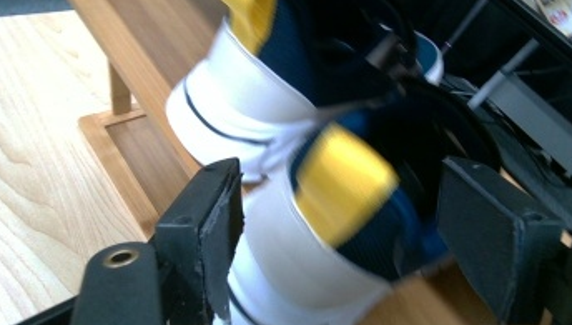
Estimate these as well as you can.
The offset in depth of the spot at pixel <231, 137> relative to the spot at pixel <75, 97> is -23.7 centimetres.
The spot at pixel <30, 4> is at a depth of 120.3 centimetres.
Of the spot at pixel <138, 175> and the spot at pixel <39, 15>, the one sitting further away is the spot at pixel <39, 15>.
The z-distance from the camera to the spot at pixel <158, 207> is 39.0 centimetres.
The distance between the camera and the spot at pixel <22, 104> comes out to 41.5 centimetres.
